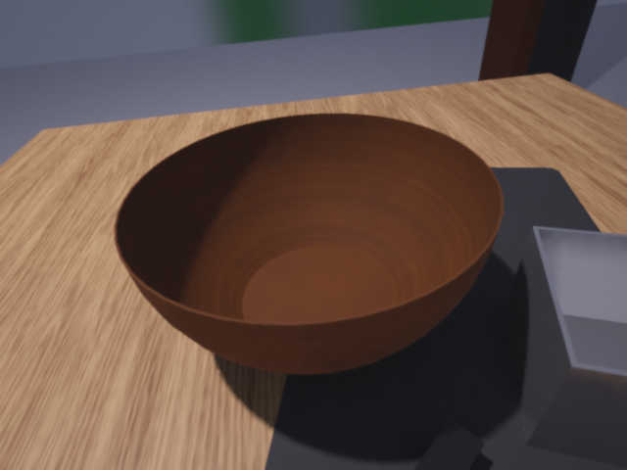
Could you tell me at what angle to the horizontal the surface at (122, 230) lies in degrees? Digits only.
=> 87
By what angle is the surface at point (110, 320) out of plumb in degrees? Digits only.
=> 90
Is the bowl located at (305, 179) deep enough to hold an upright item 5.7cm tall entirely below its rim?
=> yes
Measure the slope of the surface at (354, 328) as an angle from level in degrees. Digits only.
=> 87
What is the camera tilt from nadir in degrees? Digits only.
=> 52
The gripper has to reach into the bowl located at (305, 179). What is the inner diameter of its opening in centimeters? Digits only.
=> 22.6
